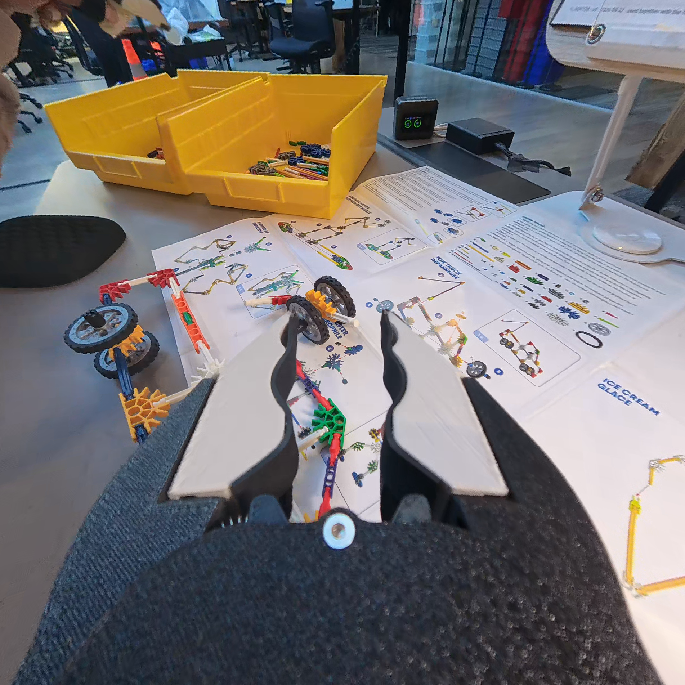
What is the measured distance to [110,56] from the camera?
2.12 m

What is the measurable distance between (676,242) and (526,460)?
16.83 inches

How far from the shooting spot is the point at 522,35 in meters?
3.58

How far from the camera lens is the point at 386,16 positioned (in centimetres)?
467.8

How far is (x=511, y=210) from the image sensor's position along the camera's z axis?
0.38m

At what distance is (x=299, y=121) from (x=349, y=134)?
261 mm

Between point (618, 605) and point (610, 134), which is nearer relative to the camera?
point (618, 605)

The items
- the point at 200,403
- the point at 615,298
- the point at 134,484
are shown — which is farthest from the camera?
the point at 615,298

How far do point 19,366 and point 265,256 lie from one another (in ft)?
0.78

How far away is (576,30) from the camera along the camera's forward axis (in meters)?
0.26

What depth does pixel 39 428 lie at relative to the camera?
209mm

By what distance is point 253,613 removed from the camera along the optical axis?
42 millimetres

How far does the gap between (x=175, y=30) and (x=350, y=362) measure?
2.68 meters

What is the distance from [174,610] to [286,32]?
4.73 meters

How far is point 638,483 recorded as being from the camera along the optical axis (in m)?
0.17

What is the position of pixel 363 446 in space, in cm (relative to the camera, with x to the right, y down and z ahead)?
(1.3, 7.0, 19.3)

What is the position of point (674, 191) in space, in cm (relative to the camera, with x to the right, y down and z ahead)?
(159.5, -72.7, 140.9)

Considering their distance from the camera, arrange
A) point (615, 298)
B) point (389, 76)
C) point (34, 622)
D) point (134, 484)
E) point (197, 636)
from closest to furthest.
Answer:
point (197, 636) < point (134, 484) < point (34, 622) < point (615, 298) < point (389, 76)

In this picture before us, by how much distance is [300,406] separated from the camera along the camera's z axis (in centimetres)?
21.4

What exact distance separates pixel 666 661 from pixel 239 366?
0.22 m

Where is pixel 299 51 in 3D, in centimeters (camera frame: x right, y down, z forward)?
(-41.1, -273.5, 275.0)

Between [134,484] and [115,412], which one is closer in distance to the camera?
[134,484]

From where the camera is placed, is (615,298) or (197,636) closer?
(197,636)
